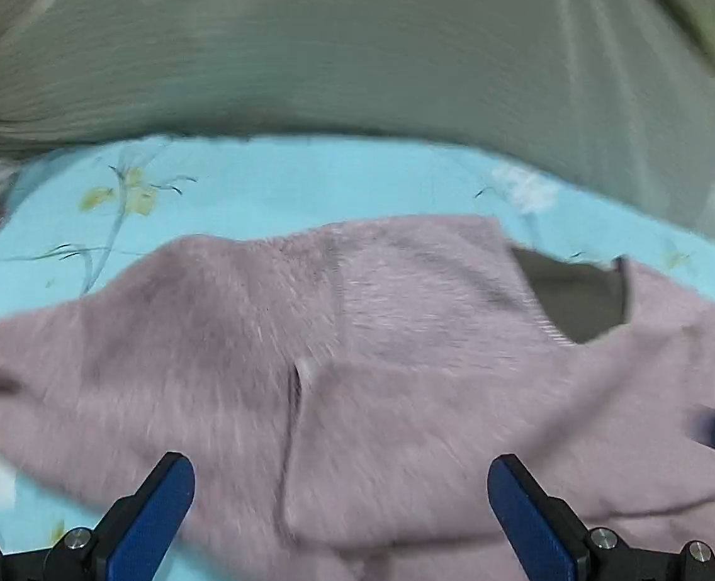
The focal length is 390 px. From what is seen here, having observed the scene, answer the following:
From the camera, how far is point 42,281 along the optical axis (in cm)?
25.4

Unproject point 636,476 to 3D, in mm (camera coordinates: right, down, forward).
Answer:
(185, 112, 187)

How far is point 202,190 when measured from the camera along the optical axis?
0.323 metres

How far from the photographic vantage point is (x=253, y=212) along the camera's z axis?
1.045ft

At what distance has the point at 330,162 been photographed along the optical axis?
0.367 meters

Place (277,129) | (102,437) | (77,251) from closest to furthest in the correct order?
1. (102,437)
2. (77,251)
3. (277,129)

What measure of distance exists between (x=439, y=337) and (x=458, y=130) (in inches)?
9.63

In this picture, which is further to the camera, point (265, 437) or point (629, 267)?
point (629, 267)

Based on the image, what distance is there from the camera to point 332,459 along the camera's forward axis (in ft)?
0.556

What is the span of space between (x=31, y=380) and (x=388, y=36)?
1.211ft

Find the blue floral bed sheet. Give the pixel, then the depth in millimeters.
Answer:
[235,190], 329 millimeters

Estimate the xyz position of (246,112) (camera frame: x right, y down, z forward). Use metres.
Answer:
(-0.105, -0.177, 0.345)

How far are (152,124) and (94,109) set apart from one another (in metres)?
0.072

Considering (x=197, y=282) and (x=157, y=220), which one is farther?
(x=157, y=220)

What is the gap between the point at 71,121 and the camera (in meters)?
0.310

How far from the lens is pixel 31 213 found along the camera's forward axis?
0.290 meters

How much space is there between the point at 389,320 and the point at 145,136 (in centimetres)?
32.0

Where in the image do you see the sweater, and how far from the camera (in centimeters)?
[410,366], 22.4 centimeters

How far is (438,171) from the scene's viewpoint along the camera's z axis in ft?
1.269
